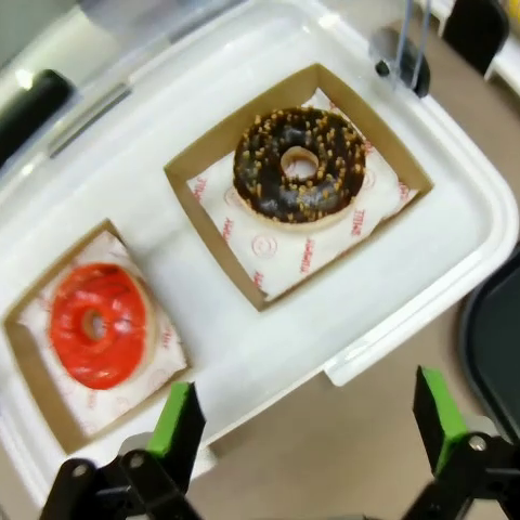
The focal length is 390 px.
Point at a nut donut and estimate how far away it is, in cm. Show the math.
Position in the image: (316, 135)
Endpoints: (234, 165), (364, 165)
Size in pixels = 364 − 234 = 130 px
Physical size ≈ 8.8 cm
Depth = focal length × physical size ÷ size in pixels = 390 × 8.8 ÷ 130 = 26.4 cm
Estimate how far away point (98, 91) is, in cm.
29.8
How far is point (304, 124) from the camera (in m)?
0.260
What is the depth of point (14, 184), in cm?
31.2
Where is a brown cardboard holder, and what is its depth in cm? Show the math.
Position in the image: (295, 89)
Endpoints: (206, 245), (381, 119)
Size in pixels = √((381 − 206)² + (245 − 119)²) = 216 px
Physical size ≈ 15.3 cm
Depth = focal length × physical size ÷ size in pixels = 390 × 15.3 ÷ 216 = 27.6 cm
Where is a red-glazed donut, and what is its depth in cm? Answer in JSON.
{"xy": [100, 330], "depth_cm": 27.1}
